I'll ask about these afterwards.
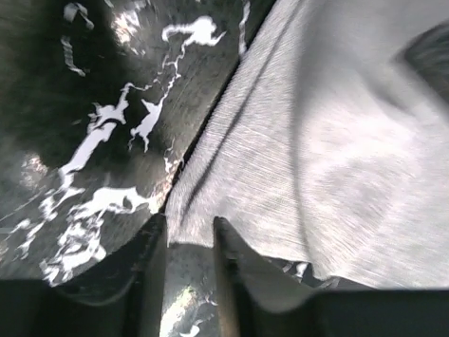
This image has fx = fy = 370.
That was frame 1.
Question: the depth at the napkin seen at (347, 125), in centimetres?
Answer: 19.8 cm

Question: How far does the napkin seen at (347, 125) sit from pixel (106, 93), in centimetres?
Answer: 12.5 cm

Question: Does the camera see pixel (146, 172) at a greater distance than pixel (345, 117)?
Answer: no

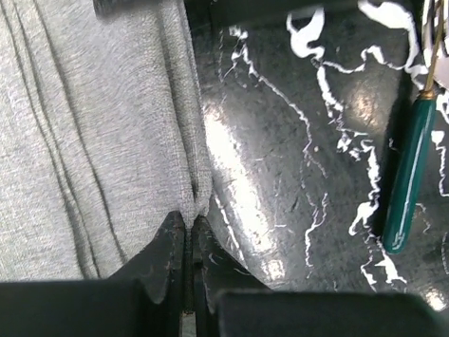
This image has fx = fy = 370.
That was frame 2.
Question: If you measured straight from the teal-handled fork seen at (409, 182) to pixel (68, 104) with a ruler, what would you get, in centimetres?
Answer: 17.9 cm

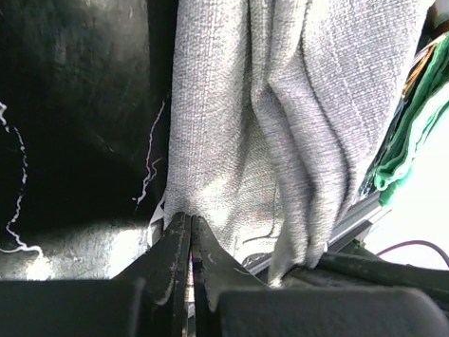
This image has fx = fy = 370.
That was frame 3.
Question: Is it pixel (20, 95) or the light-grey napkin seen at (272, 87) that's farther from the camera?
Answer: the light-grey napkin seen at (272, 87)

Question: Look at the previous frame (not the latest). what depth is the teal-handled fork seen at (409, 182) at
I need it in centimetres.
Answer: 20.1 cm

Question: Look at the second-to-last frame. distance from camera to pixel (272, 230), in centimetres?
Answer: 20.8 cm

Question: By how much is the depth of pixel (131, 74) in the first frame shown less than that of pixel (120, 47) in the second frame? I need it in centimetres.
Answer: 2.8 cm

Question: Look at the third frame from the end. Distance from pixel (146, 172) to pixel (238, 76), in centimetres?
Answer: 5.7 cm

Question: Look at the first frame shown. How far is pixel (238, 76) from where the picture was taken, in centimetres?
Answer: 15.5 cm

